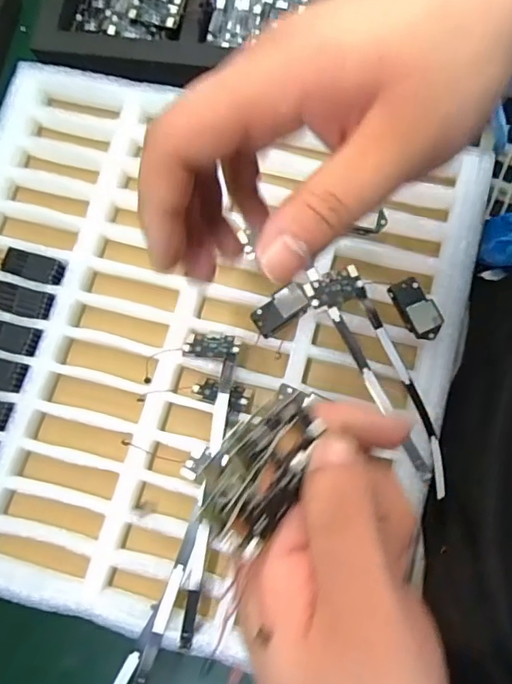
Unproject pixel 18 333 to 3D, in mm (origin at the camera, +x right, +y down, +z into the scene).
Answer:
(-153, -5, 357)

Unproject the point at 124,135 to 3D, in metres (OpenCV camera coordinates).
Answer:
(-0.091, -0.144, 0.388)

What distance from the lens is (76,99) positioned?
15.81 inches

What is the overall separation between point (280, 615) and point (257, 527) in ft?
0.09

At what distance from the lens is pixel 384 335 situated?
0.33 meters

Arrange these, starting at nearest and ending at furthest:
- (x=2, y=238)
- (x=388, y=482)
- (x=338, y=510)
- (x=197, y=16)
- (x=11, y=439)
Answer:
(x=338, y=510), (x=388, y=482), (x=11, y=439), (x=2, y=238), (x=197, y=16)

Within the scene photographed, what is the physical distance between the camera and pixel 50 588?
31.6 centimetres

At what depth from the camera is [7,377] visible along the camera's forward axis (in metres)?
0.35

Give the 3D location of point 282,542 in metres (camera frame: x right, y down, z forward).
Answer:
(0.009, 0.063, 0.167)

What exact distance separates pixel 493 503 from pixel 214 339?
7.87 inches

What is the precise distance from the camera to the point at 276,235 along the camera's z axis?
0.18 meters

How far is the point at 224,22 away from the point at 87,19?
4.40 inches

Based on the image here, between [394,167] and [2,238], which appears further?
[2,238]

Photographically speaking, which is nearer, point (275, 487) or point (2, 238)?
point (275, 487)

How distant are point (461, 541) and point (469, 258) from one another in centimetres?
17.5

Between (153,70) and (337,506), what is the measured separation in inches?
15.73

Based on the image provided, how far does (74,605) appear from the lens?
12.15 inches

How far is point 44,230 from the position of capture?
40.0 cm

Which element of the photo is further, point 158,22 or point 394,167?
point 158,22

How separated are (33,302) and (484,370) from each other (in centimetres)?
30.1

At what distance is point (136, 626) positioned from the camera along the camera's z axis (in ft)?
0.99

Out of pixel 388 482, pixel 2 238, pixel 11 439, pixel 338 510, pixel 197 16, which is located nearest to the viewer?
pixel 338 510

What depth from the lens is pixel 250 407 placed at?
337 mm
